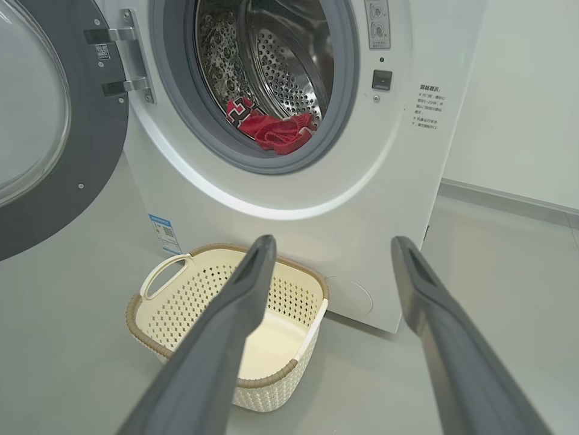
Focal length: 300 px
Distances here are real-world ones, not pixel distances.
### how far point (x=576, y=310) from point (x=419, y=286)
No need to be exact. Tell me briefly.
Straight-line distance, point (x=576, y=310) to point (x=419, y=286): 80 cm.

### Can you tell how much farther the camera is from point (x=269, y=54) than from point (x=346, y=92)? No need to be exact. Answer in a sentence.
Point (x=269, y=54) is more remote from the camera than point (x=346, y=92) by 36 cm.

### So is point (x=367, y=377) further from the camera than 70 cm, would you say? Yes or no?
No

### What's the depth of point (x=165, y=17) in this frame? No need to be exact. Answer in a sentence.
The distance from the camera to point (x=165, y=17) is 46 cm.

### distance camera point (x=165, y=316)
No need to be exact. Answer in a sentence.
The distance from the camera to point (x=165, y=316) comes out to 52 cm.

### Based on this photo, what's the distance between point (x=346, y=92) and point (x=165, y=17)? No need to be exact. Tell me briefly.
Straight-line distance, point (x=346, y=92) to point (x=165, y=17): 29 cm.

